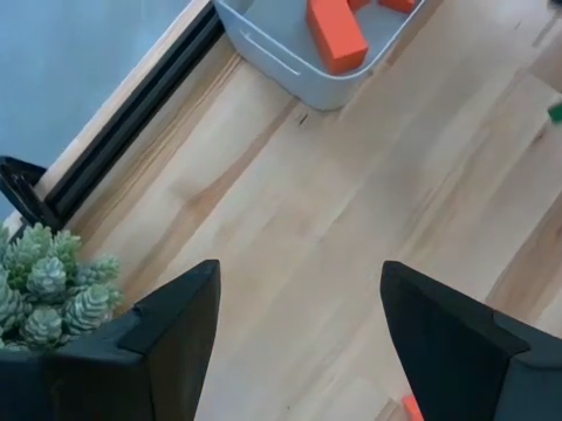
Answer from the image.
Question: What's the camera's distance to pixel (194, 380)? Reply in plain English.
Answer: Pixel (194, 380) sits 3.2 inches from the camera.

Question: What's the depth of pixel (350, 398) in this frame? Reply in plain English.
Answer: The camera is separated from pixel (350, 398) by 11.8 inches.

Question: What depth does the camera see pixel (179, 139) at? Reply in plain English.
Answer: The distance from the camera to pixel (179, 139) comes out to 12.9 inches.

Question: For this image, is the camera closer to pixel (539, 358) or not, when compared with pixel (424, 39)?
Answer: yes

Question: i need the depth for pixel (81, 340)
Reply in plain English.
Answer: Pixel (81, 340) sits 2.4 inches from the camera.

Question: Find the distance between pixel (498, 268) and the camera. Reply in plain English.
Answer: Pixel (498, 268) lies at roughly 12.2 inches from the camera.

